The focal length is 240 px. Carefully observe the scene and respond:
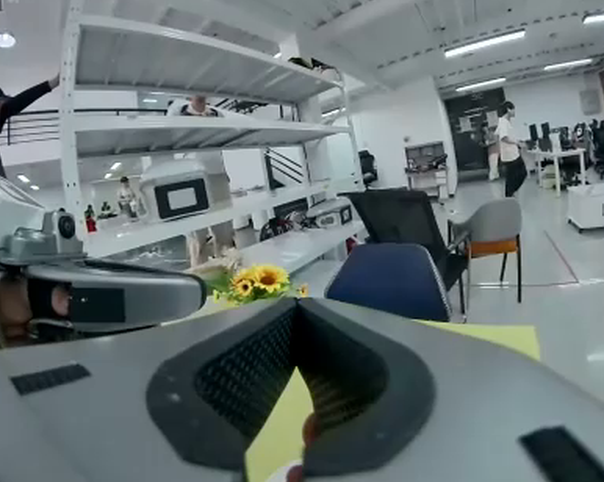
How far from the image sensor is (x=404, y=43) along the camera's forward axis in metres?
2.73

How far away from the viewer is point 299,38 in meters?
2.00

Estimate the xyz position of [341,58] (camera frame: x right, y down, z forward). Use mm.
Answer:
(627, -2677, 2825)

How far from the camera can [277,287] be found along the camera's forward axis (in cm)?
52.4

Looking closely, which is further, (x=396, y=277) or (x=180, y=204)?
(x=180, y=204)

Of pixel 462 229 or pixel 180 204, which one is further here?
pixel 462 229

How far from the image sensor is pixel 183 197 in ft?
3.12

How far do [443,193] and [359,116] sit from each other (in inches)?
100.44

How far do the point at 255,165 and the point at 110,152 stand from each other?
3.40 meters

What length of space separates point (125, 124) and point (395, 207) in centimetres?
121.4

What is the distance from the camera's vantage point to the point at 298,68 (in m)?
1.32

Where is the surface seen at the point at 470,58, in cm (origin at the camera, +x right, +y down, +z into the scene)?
(345.6, -341.1, 321.7)

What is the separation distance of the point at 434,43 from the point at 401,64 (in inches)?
32.82

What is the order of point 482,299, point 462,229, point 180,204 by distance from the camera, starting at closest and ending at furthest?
point 180,204
point 462,229
point 482,299

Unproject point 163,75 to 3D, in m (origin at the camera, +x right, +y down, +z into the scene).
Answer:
(-0.827, -0.927, 1.036)

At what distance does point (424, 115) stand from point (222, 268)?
200.70 inches

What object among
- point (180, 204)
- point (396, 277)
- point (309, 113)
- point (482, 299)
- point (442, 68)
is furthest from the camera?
point (442, 68)

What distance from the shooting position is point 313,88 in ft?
5.78

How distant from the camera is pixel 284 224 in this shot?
232.4 centimetres

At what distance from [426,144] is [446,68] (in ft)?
5.81

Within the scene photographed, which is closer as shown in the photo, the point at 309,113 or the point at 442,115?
the point at 309,113

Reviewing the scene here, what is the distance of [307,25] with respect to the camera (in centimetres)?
208.3

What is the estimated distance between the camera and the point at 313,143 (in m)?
2.21
